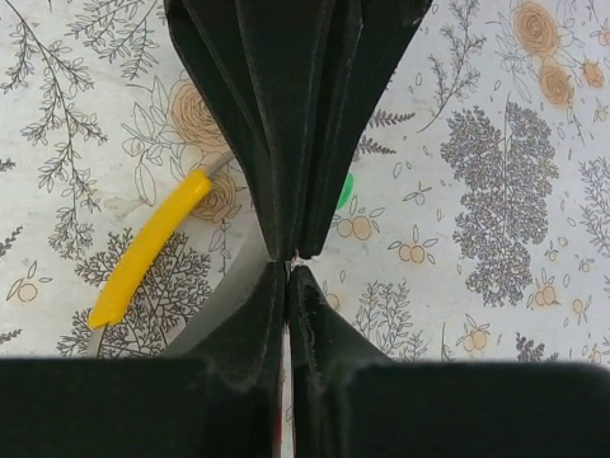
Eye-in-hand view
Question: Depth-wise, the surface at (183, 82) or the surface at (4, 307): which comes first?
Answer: surface at (4, 307)

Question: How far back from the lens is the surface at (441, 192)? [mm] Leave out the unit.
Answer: 288

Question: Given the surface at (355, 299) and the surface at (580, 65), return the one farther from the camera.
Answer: surface at (580, 65)

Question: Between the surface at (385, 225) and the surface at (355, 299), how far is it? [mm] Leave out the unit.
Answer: 44

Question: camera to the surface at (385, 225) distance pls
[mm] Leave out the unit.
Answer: 271

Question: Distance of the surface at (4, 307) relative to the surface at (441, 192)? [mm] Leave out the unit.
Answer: 226

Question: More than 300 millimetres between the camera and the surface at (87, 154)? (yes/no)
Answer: no

